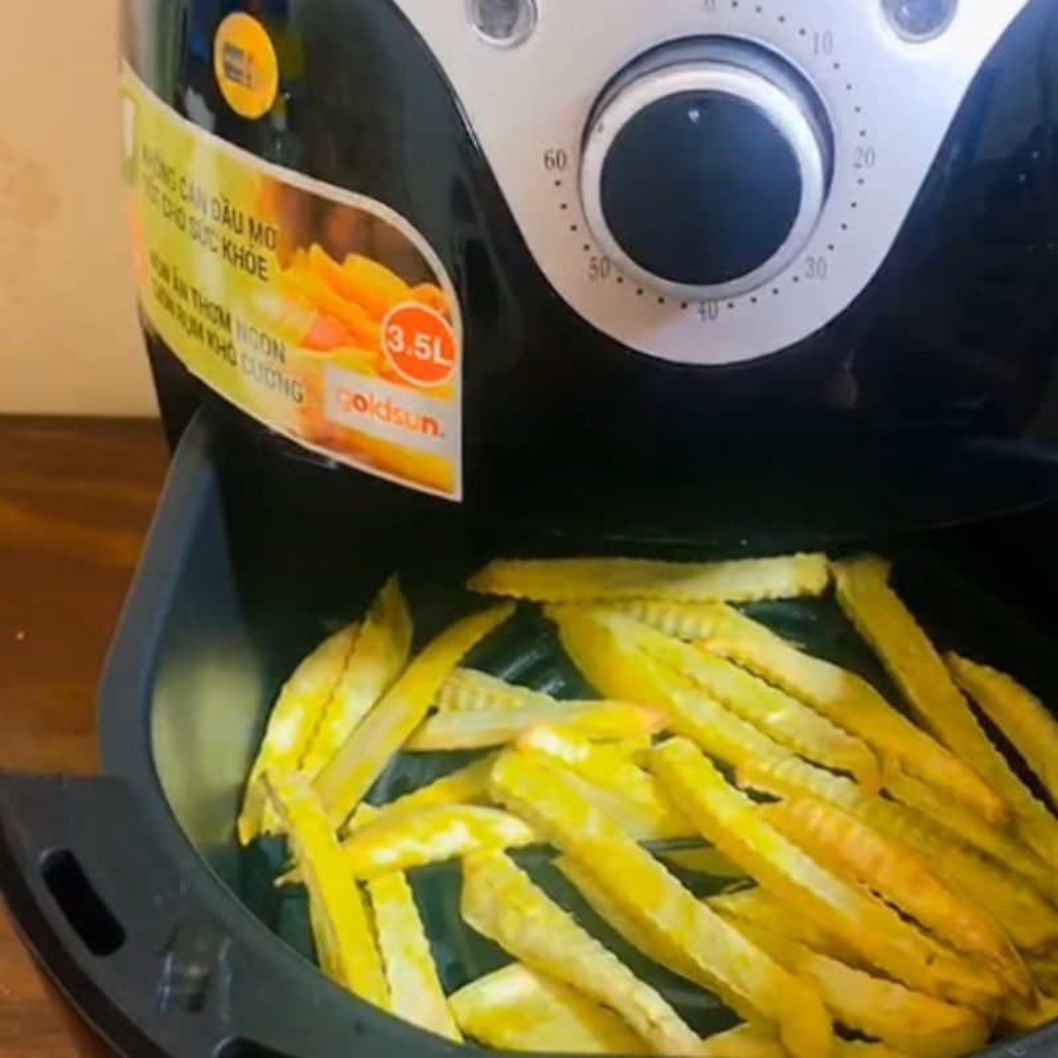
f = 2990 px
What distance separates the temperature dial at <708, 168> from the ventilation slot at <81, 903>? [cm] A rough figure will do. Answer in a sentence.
As the crow flies, the temperature dial at <708, 168> to the ventilation slot at <81, 903> is 17 cm.
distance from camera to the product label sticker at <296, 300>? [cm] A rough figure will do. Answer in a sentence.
Looking through the camera, the product label sticker at <296, 300> is about 58 cm away.
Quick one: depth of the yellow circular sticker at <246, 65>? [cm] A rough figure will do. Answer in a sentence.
The z-distance from the camera to the yellow circular sticker at <246, 65> is 57 cm.
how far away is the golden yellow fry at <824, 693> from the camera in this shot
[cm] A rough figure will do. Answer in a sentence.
The image puts the golden yellow fry at <824, 693> at a depth of 66 cm.
